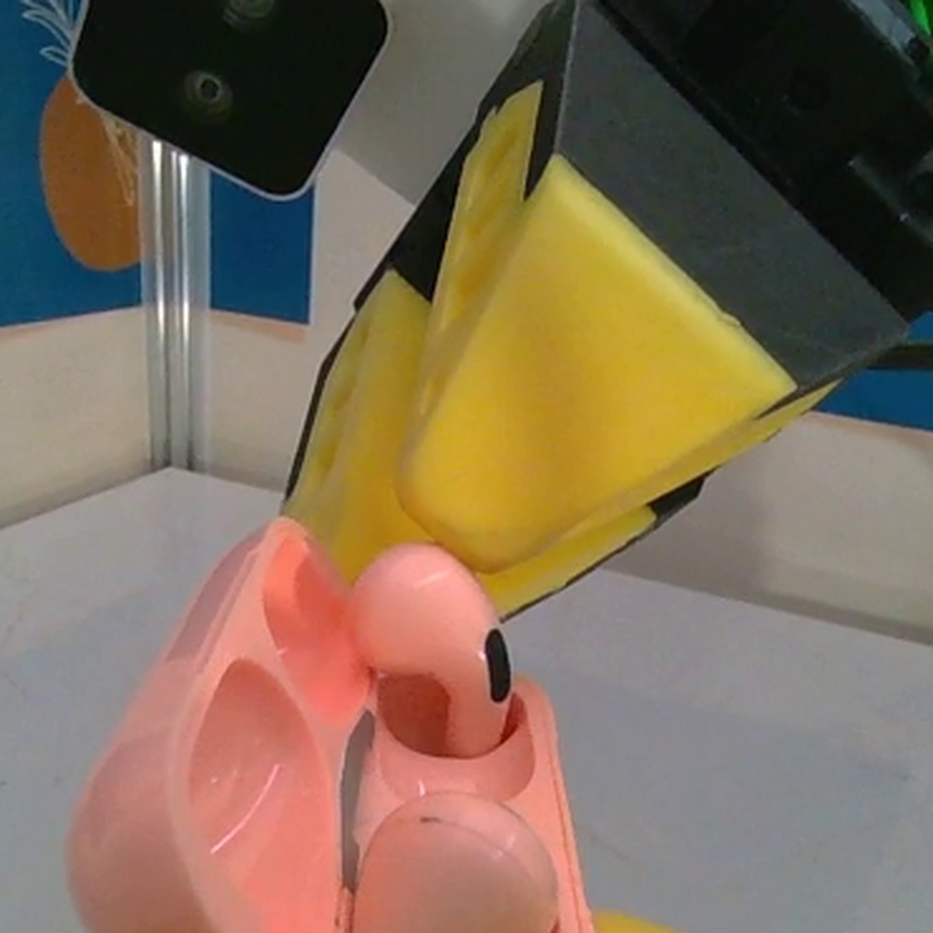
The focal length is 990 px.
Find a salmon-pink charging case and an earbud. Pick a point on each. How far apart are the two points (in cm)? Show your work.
Salmon-pink charging case: at (202, 853), depth ≈ 6.0 cm
Earbud: at (453, 911), depth ≈ 6.8 cm
Difference across the image ≈ 1.7 cm
Depth difference = 6.8 − 6.0 = 0.8 cm
Total distance = √(difference across the image² + depth difference²) = √(1.7² + 0.8²) = 1.9 cm
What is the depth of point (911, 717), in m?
0.549
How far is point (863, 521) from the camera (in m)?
0.688
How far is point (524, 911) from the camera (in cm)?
6.9
